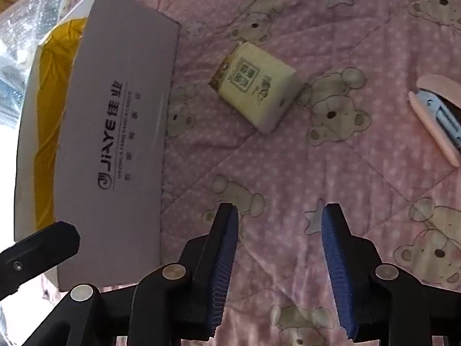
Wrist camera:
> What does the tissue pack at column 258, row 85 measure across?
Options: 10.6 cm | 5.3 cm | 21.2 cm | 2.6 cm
5.3 cm
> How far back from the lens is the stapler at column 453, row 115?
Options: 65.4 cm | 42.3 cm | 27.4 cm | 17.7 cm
17.7 cm
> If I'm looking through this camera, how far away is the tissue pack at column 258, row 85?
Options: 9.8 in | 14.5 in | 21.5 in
9.8 in
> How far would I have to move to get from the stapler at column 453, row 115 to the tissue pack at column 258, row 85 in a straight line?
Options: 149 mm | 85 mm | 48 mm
149 mm
